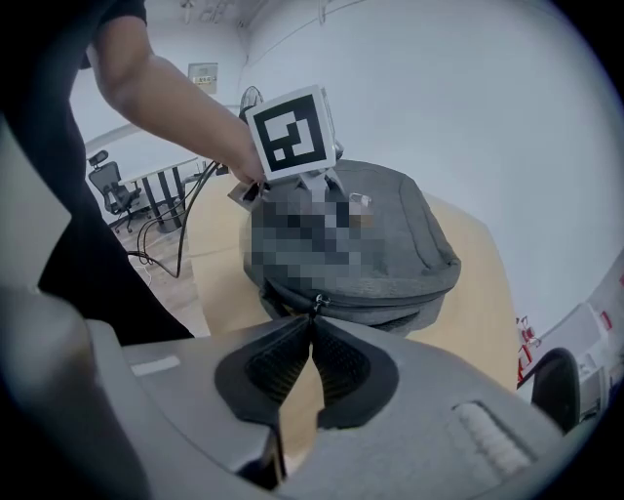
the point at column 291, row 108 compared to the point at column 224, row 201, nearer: point at column 291, row 108
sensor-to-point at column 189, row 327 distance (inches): 30.4
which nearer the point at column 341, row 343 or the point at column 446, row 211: point at column 341, row 343
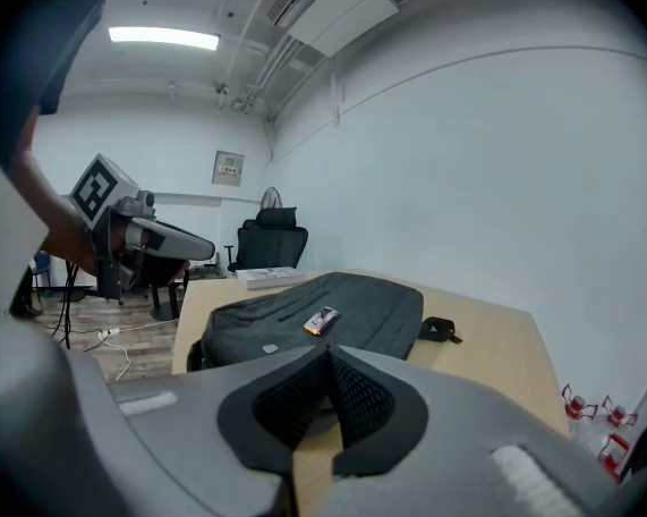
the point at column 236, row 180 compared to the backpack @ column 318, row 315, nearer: backpack @ column 318, row 315
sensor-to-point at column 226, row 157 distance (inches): 89.4
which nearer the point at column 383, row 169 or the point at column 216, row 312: point at column 216, row 312
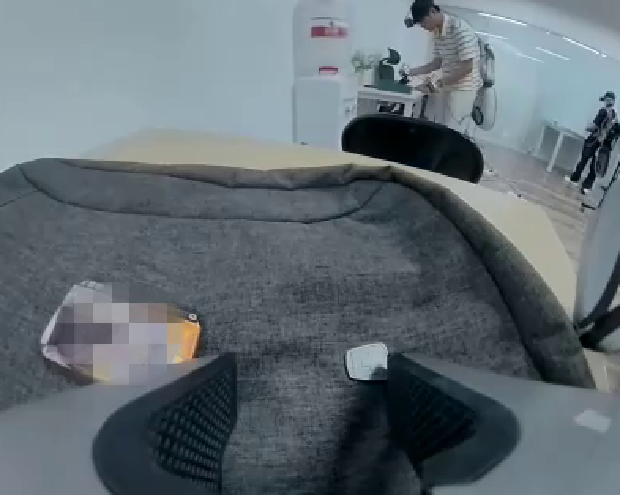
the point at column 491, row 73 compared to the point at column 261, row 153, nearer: point at column 261, row 153
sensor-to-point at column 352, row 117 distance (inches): 52.6
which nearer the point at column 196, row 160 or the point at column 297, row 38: point at column 196, row 160
